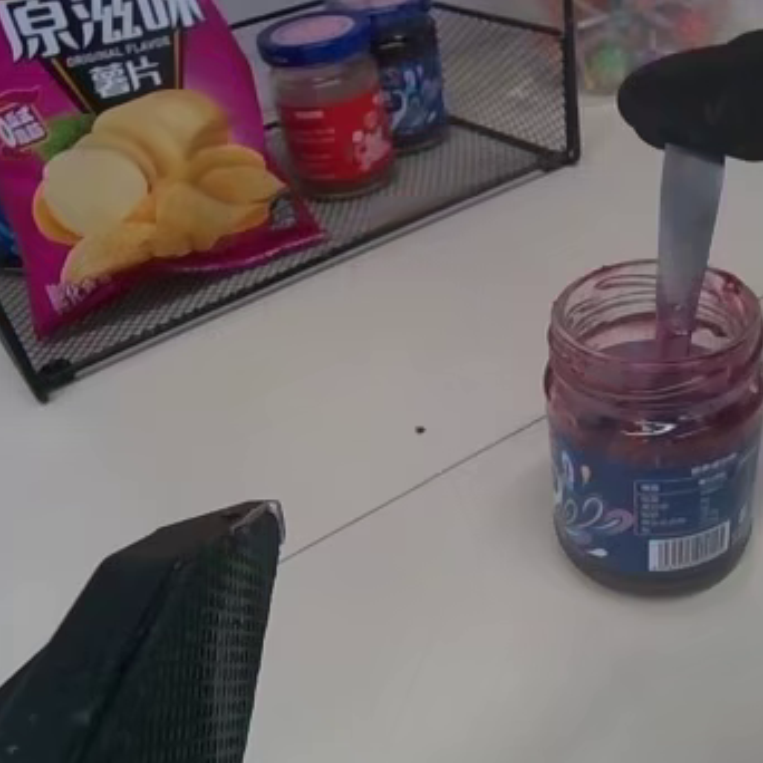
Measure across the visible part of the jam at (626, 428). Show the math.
Real size ≈ 5.3 cm
Edges: (549, 428), (759, 428)
Apparent size = 759 - 549 = 210 px
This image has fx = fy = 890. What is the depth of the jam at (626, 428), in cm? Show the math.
Distance = focal length × real size / apparent size = 890 × 5.3 / 210 = 22.5 cm
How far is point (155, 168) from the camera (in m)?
0.35
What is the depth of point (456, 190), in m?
0.47
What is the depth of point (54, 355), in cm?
37.2
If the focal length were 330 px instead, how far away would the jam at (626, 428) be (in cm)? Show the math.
Distance = focal length × real size / apparent size = 330 × 5.3 / 210 = 8.3 cm
